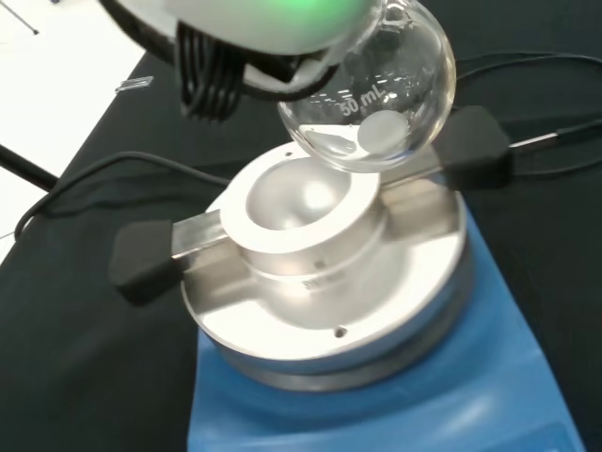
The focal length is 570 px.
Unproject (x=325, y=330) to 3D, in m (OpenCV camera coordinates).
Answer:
(0.009, 0.043, 0.241)

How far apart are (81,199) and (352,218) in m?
0.37

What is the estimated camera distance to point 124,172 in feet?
1.80

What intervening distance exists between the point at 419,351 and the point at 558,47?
360mm

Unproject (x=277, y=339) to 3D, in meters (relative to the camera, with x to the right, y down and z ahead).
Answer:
(-0.011, 0.048, 0.245)

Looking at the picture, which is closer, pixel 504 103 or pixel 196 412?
pixel 196 412

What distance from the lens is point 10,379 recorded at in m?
0.40

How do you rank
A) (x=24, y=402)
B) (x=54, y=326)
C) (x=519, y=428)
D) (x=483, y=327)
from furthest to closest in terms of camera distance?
(x=54, y=326)
(x=24, y=402)
(x=483, y=327)
(x=519, y=428)

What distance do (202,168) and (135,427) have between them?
247 millimetres

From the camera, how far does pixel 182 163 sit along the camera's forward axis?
53.5 centimetres

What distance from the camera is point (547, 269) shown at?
0.34 metres

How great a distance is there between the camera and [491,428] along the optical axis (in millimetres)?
228

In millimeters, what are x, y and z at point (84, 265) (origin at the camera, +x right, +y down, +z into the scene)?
(-177, 31, 467)

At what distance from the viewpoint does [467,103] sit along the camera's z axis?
0.47m

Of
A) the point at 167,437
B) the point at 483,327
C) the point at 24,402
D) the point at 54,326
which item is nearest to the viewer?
the point at 483,327

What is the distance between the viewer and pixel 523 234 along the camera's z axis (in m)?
0.36

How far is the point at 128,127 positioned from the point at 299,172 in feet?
1.27

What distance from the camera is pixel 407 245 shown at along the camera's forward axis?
25.9 cm

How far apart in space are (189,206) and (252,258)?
0.24m

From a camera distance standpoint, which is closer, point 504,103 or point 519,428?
point 519,428

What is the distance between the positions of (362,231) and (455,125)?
70 mm

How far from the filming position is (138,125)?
0.61m
